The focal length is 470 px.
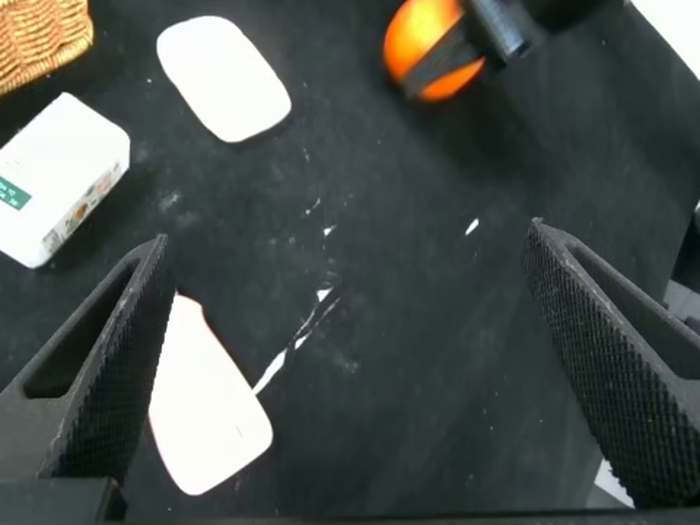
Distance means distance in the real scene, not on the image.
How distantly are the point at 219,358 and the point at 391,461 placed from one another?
124 mm

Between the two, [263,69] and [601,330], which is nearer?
[601,330]

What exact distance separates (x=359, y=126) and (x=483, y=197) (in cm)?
12.1

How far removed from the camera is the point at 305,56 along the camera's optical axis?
0.36 m

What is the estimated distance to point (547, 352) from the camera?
380mm

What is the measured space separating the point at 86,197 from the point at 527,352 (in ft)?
1.05

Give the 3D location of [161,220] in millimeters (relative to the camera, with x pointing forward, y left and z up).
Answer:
(272, 112, 25)

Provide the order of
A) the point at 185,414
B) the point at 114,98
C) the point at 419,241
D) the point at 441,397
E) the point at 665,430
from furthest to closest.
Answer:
the point at 419,241
the point at 441,397
the point at 114,98
the point at 185,414
the point at 665,430

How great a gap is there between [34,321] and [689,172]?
0.66 meters

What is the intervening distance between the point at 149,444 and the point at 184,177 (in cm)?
15.6

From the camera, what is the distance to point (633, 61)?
1.945ft

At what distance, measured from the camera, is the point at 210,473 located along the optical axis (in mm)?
234

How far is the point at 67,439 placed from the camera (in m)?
0.07

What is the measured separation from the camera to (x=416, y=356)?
32.3 centimetres

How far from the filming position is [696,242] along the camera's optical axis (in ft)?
1.69

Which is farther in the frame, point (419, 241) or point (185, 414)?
point (419, 241)

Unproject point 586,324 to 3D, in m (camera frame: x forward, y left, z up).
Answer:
(0.098, -0.047, -0.012)

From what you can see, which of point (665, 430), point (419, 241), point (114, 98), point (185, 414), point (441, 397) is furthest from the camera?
point (419, 241)

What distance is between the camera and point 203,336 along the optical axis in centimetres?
25.6

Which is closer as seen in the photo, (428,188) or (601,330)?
(601,330)

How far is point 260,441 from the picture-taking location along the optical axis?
24.5 centimetres

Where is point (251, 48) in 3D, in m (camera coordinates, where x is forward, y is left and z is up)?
(0.322, 0.069, 0.149)

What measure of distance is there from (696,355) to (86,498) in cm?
9.7
